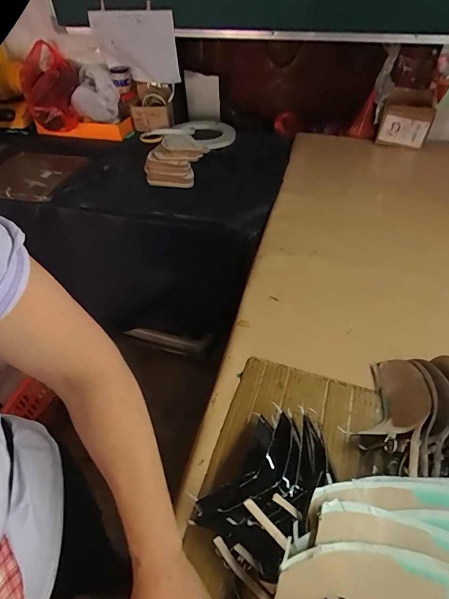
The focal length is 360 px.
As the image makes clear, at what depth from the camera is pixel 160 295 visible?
3.523 feet

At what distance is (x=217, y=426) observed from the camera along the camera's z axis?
1.737ft

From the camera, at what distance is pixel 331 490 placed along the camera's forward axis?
39.5cm

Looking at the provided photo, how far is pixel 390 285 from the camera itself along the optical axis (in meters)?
1.463

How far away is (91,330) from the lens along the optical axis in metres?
0.341

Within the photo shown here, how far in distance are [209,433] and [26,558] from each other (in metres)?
0.257

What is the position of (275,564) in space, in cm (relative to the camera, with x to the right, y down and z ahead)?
(5.3, 28.0, 38.4)

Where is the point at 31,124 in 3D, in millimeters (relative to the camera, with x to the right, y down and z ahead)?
(-719, -650, 1351)

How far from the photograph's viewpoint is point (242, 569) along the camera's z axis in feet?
1.310

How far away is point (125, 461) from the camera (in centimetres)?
34.0

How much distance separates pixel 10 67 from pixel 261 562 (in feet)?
5.584

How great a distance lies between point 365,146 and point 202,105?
63.6 centimetres

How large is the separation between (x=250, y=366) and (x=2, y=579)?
1.286 ft

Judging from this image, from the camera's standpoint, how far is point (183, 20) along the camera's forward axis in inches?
44.64

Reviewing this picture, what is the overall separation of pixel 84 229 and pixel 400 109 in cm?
108.2

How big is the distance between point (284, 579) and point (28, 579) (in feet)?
0.757

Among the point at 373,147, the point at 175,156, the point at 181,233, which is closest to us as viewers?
the point at 181,233

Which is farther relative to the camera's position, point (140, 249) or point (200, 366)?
point (200, 366)

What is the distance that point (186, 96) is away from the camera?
141.9 centimetres

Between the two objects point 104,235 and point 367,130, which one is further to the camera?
point 367,130

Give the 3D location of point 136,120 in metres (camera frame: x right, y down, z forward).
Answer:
(-0.322, -0.654, 1.326)

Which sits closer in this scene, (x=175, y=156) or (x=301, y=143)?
(x=175, y=156)

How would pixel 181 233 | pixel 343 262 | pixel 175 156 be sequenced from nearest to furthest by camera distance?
1. pixel 181 233
2. pixel 175 156
3. pixel 343 262
